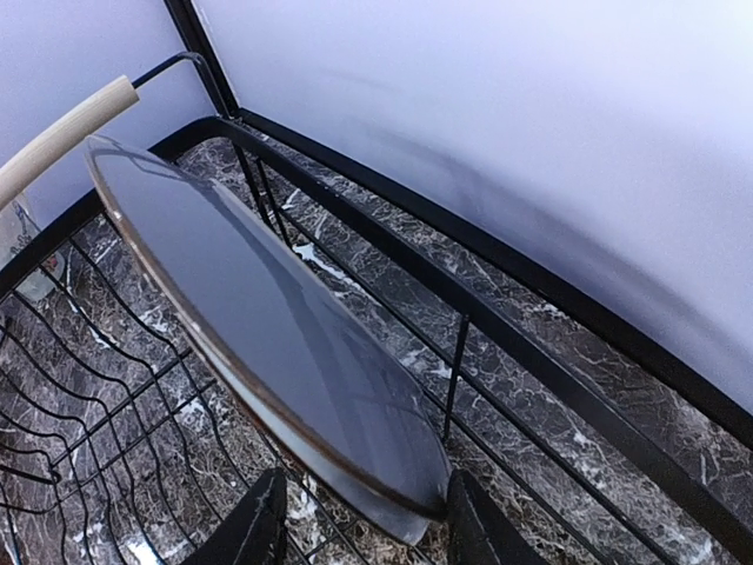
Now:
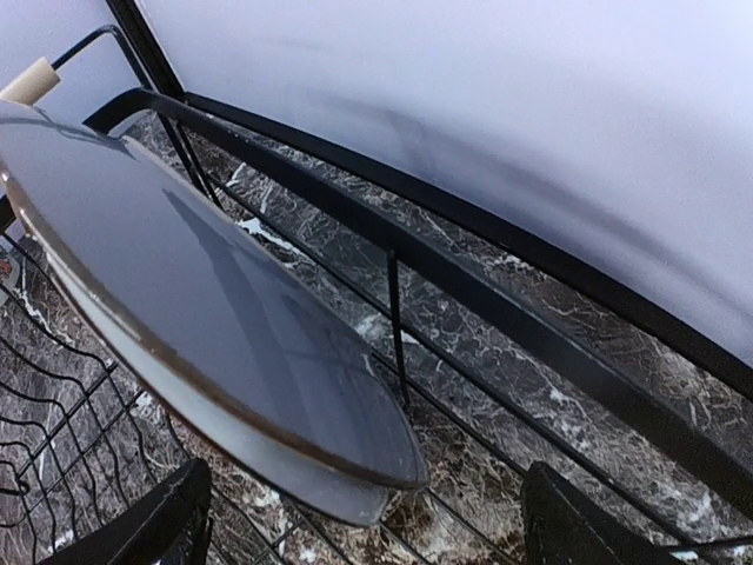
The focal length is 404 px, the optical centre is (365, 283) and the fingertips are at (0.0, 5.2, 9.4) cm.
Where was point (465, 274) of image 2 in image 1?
[528, 344]
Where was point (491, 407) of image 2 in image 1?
[519, 445]
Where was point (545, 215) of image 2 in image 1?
[581, 267]
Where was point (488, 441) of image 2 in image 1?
[518, 476]
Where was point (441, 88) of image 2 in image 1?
[500, 142]
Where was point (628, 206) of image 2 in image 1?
[661, 266]
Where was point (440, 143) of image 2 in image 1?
[493, 192]
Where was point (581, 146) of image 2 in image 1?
[623, 208]
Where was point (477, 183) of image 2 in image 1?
[522, 230]
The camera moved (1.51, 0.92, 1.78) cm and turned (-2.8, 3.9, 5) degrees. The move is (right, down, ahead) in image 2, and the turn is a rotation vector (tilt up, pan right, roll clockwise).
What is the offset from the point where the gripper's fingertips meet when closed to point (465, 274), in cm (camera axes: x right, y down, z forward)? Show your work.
Same point in image 1: (528, 344)
Lens distortion: too large to triangulate
Depth by eye ~ 8.4 cm
Right of the camera = (x - centre x) * depth / focal length = (465 - 365) * 8.4 / 404 = 2.1 cm
Down from the camera = (y - centre y) * depth / focal length = (274 - 283) * 8.4 / 404 = -0.2 cm
Offset = (right, down, depth) - fingertips = (2.1, -0.2, 8.4) - (0.0, 5.2, 9.4) = (2.1, -5.4, -1.0) cm
Would the fingertips close on that exact spot? no
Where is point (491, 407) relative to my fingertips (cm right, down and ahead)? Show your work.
Same point in image 1: (519, 445)
Lens distortion: too large to triangulate
Depth by eye ~ 20.9 cm
Right of the camera ~ 7.0 cm
Down from the camera ~ 6.9 cm
Offset = (right, down, depth) - fingertips = (7.0, 6.9, 20.9) - (0.0, 5.2, 9.4) = (7.0, 1.7, 11.5) cm
Would the fingertips close on that exact spot? no
